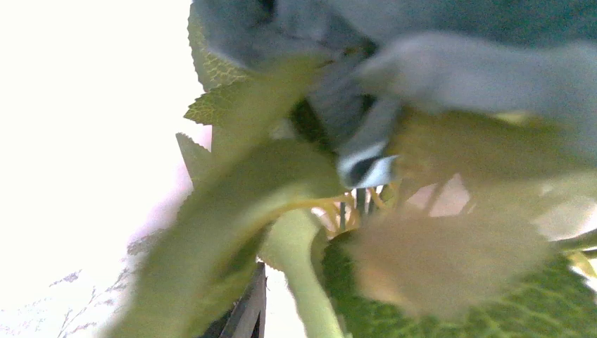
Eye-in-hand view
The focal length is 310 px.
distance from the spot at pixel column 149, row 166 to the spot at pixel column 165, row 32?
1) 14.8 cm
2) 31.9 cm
1
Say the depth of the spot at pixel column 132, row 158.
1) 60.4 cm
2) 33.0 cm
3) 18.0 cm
2
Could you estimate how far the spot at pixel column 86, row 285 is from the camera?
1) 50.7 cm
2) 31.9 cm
2
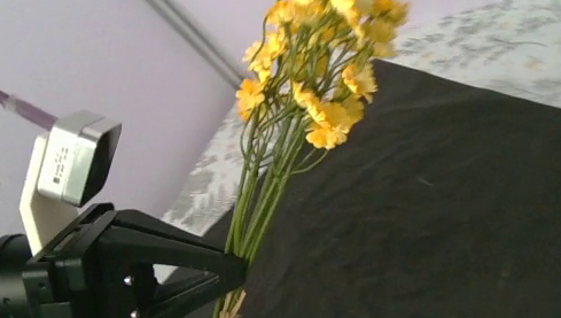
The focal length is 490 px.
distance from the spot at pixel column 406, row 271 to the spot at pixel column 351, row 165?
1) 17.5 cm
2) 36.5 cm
1
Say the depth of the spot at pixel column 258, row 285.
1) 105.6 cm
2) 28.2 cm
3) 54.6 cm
3
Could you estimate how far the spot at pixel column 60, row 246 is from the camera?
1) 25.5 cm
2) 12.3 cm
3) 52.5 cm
1
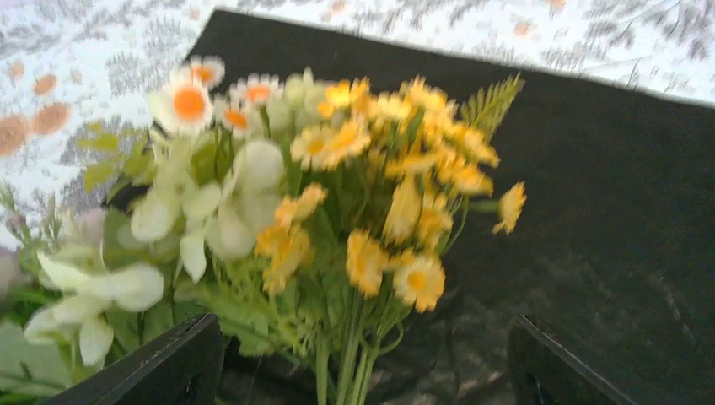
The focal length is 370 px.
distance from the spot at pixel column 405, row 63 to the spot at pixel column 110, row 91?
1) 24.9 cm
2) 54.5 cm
1
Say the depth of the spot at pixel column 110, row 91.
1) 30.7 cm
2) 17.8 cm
1
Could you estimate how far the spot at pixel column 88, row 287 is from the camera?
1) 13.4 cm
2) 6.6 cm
1
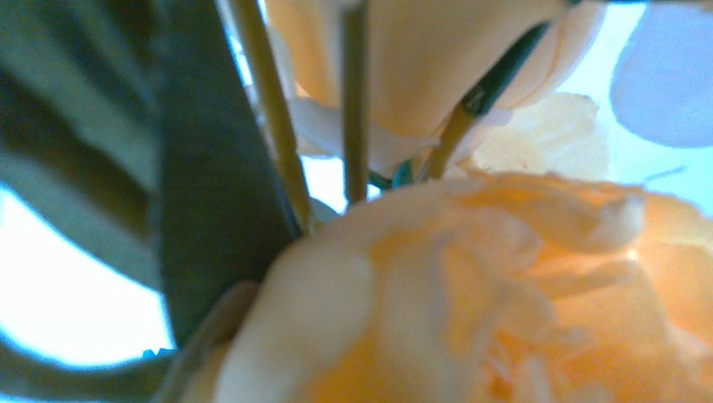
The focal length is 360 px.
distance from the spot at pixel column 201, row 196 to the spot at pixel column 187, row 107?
1.6 cm
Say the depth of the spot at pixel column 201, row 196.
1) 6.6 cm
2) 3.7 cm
1
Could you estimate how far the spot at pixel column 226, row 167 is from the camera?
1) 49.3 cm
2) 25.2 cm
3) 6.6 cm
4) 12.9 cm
3
